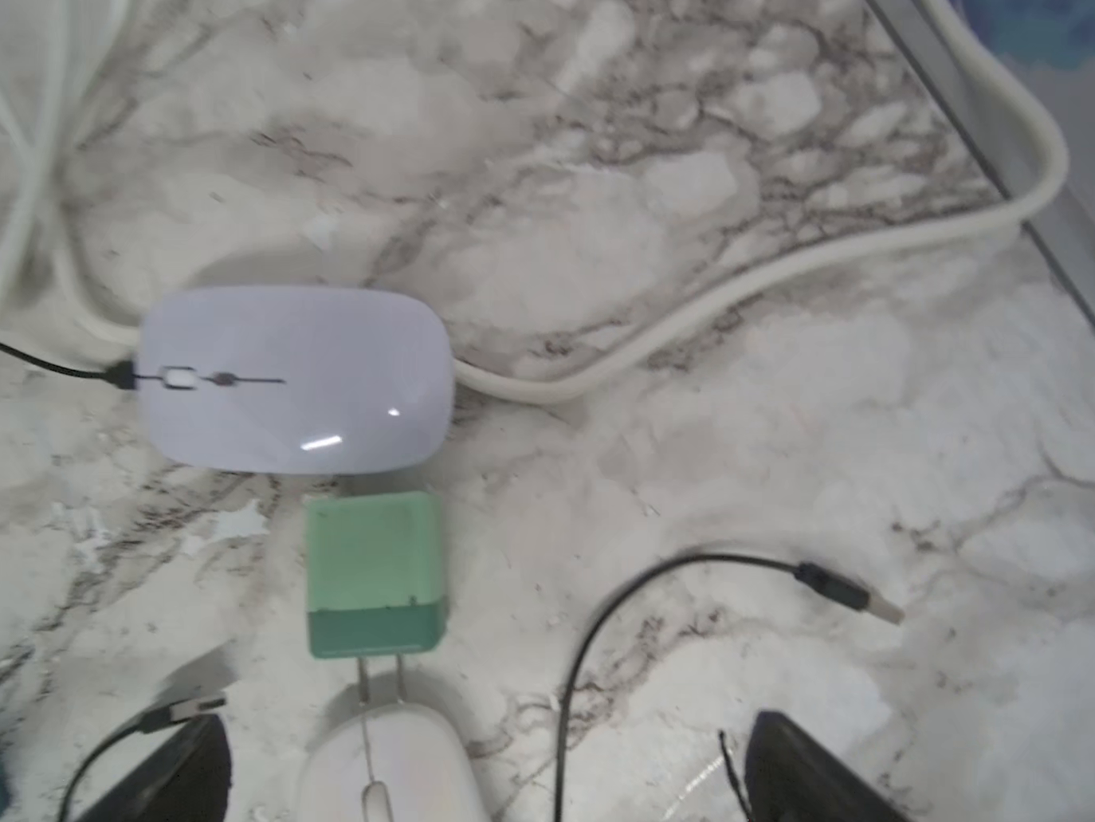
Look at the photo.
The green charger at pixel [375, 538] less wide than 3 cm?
no
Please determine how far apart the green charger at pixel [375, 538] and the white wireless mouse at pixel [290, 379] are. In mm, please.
54 mm
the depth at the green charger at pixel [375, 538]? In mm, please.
165 mm
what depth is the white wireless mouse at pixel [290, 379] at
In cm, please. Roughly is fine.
17 cm
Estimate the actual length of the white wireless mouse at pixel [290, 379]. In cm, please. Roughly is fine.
11 cm
